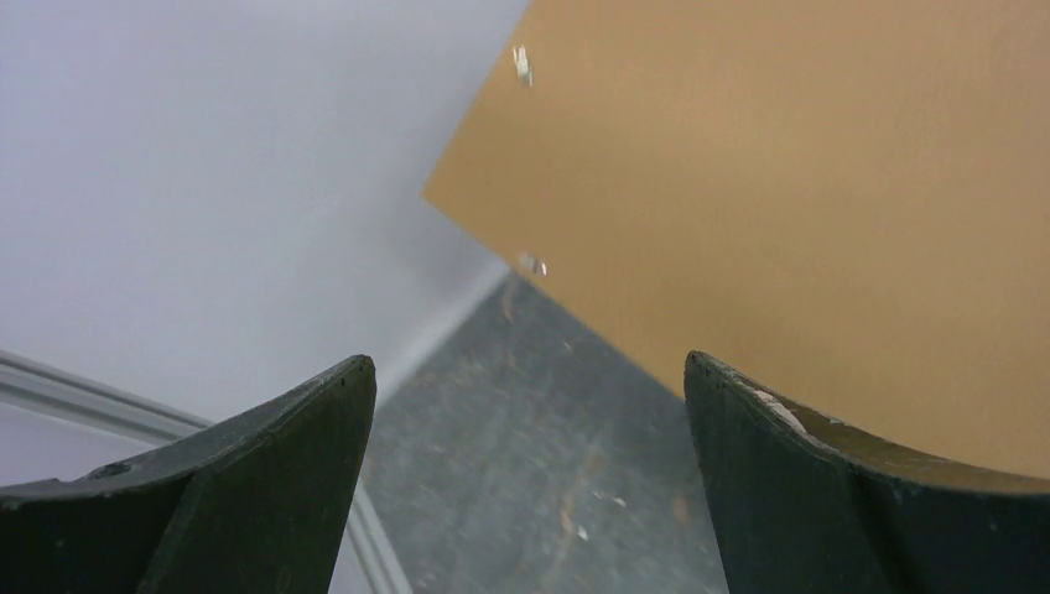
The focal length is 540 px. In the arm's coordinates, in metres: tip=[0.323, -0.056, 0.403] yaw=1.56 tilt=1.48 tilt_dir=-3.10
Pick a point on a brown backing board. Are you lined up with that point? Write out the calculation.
Brown backing board: pixel (759, 166)
Going straight down, the gripper lands at: (761, 554)
Gap right in the image ≈ 0.079 m
Gap up in the image ≈ 0.167 m
Image right, in the arm's axes = (cos(yaw), sin(yaw)) = (cos(1.56), sin(1.56)) = (0.011, 1.000)
Image up, in the arm's axes = (-sin(yaw), cos(yaw)) = (-1.000, 0.011)
Move = gap right * image right + gap up * image up = 0.079 * (0.011, 1.000) + 0.167 * (-1.000, 0.011) = (-0.166, 0.081) m
New position = tip + move = (0.323, -0.056) + (-0.166, 0.081) = (0.157, 0.025) m
Distance to move = sqrt((-0.166)^2 + 0.081^2) = 0.185 m
Lined up (within 0.02 m)? 0.185 >= 0.02, so no
